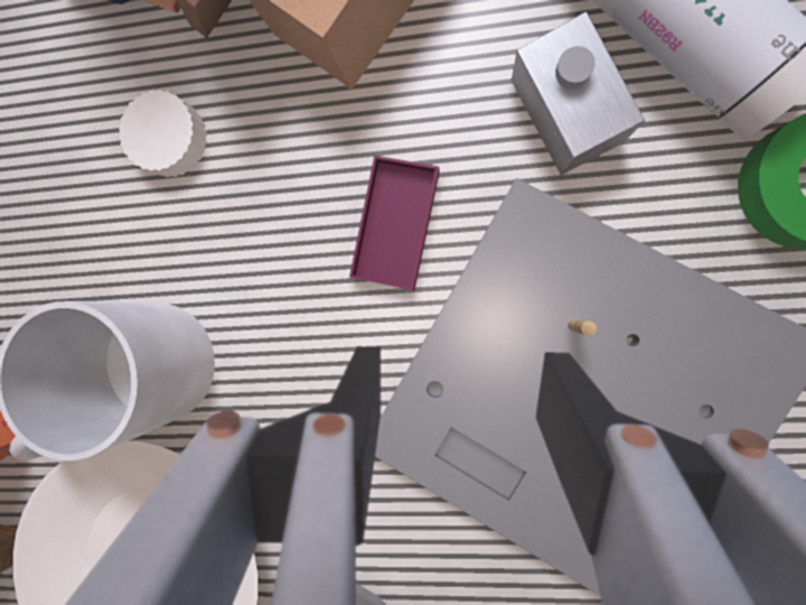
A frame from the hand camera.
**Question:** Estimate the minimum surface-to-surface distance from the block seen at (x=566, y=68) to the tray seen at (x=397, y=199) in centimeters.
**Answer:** Around 5.7 cm.

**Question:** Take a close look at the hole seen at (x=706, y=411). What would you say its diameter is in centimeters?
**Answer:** Around 0.7 cm.

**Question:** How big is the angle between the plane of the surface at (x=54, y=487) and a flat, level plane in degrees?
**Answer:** Around 31 degrees.

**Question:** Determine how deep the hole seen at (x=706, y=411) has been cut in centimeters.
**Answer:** Around 0.4 cm.

